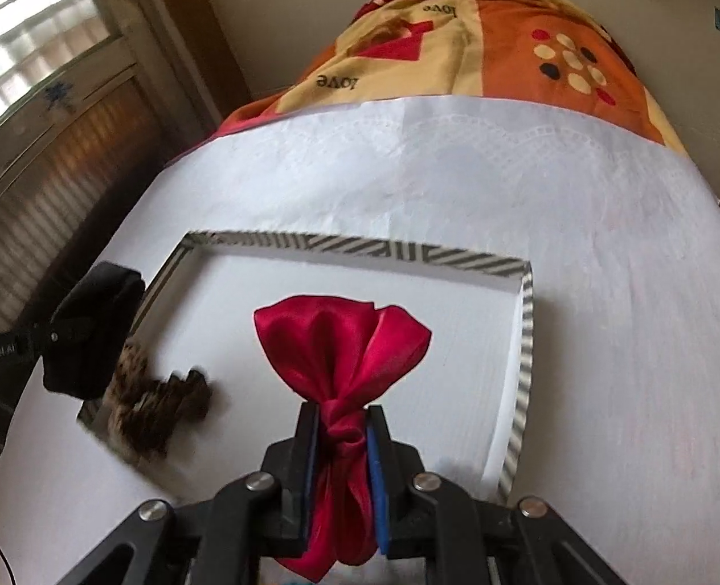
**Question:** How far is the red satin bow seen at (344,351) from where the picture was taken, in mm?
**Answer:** Approximately 117 mm

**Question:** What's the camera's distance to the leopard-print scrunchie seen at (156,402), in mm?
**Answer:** Approximately 230 mm

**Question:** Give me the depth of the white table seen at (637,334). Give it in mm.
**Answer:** Approximately 208 mm

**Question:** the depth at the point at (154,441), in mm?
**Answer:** Approximately 214 mm

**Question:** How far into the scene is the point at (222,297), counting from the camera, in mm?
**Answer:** Approximately 310 mm

